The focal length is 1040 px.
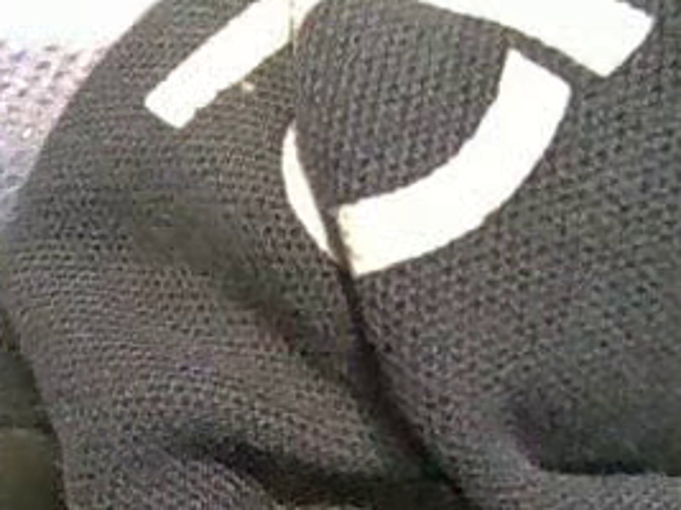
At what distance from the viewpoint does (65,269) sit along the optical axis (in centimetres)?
7.9

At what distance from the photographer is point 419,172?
65 millimetres

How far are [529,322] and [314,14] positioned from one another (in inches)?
0.97

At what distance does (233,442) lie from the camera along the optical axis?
69 mm

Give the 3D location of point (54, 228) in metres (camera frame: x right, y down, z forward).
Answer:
(-0.022, -0.002, 0.080)

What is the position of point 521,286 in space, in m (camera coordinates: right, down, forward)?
(0.011, 0.002, 0.066)

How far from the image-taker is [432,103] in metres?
0.066

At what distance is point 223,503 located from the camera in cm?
7.0

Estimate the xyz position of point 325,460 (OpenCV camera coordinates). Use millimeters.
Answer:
(-1, 14, 69)

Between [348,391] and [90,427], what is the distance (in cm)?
1.8

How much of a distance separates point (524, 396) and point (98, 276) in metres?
0.033

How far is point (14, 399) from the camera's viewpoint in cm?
9.2

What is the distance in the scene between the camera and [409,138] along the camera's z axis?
0.215 feet

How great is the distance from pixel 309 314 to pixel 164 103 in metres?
0.020

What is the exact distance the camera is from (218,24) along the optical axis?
0.255 ft

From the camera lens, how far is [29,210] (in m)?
0.083

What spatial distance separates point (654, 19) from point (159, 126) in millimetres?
34
